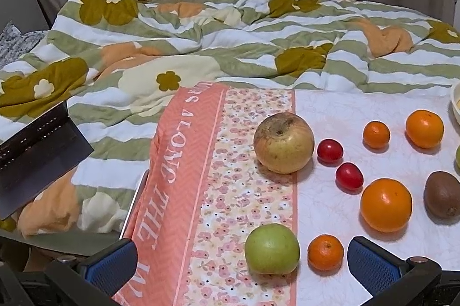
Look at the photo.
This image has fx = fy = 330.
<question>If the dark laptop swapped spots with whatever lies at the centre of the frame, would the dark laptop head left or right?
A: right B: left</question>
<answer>A</answer>
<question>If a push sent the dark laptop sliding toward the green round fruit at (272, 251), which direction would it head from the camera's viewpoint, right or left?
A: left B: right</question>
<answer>B</answer>
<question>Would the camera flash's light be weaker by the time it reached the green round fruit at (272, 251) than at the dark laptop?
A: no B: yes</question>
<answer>A</answer>
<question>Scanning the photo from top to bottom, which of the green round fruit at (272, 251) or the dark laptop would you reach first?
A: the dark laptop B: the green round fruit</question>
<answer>A</answer>
